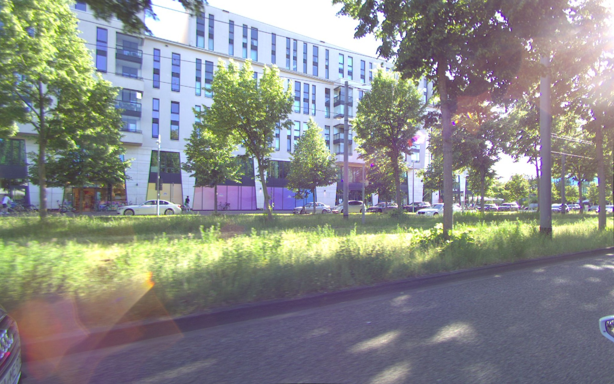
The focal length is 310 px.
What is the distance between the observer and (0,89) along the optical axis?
477 inches

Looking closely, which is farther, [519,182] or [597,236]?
[519,182]

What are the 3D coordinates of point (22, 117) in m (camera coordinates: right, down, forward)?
(-11.23, -2.87, 12.31)

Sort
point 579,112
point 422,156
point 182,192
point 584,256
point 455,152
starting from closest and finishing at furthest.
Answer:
point 584,256
point 579,112
point 455,152
point 182,192
point 422,156

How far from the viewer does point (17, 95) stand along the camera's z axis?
13.5 m

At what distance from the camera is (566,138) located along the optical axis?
3830 cm

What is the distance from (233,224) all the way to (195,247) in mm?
8198

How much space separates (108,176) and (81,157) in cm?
214

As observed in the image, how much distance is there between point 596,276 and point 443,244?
282 centimetres

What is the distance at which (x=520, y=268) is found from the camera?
22.4ft

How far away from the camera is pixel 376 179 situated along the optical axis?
1398 inches

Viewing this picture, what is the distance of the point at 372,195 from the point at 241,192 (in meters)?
23.2

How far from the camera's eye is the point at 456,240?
24.7 ft

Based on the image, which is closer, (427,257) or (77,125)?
(427,257)

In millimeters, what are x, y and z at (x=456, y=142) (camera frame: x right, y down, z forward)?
(12691, -4262, 27125)

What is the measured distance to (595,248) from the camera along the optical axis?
9222mm

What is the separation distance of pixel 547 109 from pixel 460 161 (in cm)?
1490

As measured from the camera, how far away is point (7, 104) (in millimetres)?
11874

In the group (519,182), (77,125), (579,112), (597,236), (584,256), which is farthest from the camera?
(519,182)

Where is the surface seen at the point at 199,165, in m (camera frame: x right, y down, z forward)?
(-8.88, -2.23, 25.52)

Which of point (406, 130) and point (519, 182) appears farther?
point (519, 182)

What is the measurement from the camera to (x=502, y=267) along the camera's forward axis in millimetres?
6681

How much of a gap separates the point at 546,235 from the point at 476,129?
1810 centimetres
